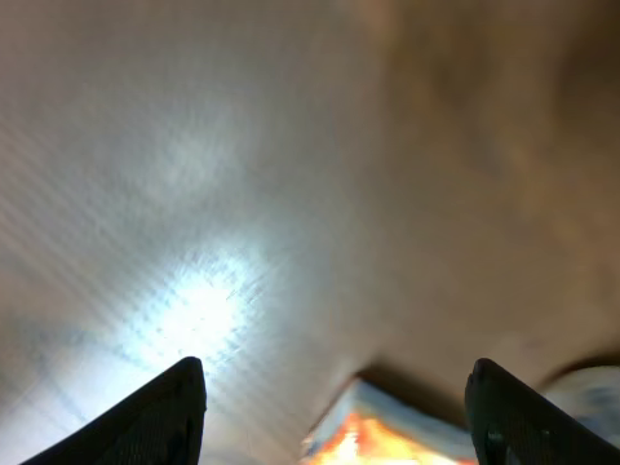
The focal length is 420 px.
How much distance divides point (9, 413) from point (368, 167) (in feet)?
0.839

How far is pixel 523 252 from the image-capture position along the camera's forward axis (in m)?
0.178

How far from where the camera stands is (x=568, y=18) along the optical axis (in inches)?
5.70

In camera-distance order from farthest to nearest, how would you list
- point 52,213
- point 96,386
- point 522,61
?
point 96,386, point 52,213, point 522,61

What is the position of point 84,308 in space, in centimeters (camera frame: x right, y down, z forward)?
(-11.5, 3.9, 22.0)

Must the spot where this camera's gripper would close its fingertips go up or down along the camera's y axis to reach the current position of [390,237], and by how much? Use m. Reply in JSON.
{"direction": "up", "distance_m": 0.032}

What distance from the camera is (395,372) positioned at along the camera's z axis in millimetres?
209

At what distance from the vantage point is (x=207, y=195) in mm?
188

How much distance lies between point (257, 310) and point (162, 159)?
8.2cm

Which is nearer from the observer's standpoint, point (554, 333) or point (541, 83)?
point (541, 83)

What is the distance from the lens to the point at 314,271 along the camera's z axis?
19.5 cm

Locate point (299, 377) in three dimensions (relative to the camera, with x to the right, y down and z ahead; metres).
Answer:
(-0.005, 0.075, 0.218)

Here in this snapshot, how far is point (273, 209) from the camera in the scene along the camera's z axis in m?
0.187

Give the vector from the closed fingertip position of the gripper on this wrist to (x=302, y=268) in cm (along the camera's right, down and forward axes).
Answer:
(-0.7, -1.7, 10.0)

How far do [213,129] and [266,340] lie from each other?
0.344 feet

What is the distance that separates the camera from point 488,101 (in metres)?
0.158

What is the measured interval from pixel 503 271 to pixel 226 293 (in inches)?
5.07

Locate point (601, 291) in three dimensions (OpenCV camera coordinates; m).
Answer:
(0.130, 0.026, 0.179)

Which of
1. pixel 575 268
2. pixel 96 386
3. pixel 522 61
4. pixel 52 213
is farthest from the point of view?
pixel 96 386

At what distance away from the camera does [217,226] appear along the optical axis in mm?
193

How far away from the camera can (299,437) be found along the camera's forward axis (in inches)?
9.16

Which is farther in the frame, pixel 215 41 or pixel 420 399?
pixel 420 399

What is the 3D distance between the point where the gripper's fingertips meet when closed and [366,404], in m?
0.127

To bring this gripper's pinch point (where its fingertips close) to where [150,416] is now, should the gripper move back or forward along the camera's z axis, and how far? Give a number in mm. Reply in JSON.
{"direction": "back", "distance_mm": 19}

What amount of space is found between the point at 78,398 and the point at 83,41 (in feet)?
0.623

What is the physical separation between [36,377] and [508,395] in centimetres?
25.9

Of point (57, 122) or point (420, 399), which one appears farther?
point (420, 399)
